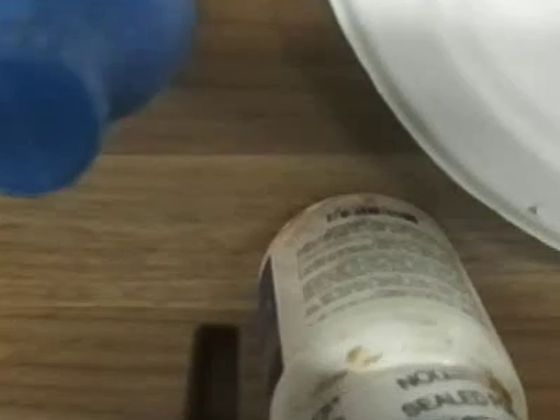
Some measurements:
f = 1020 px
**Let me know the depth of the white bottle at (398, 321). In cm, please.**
Its depth is about 17.3 cm.

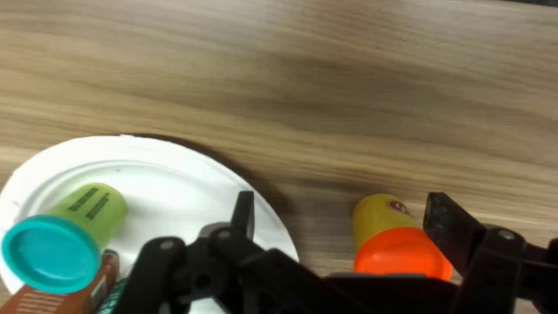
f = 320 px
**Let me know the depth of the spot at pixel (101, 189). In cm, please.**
Its depth is about 21.3 cm.

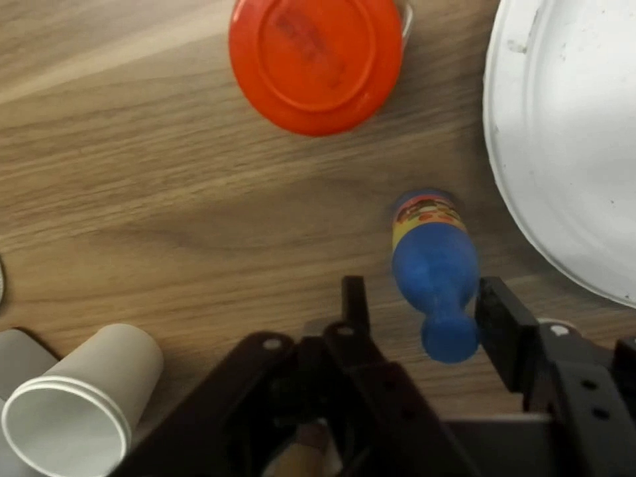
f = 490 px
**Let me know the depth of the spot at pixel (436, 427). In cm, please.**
Its depth is about 8.3 cm.

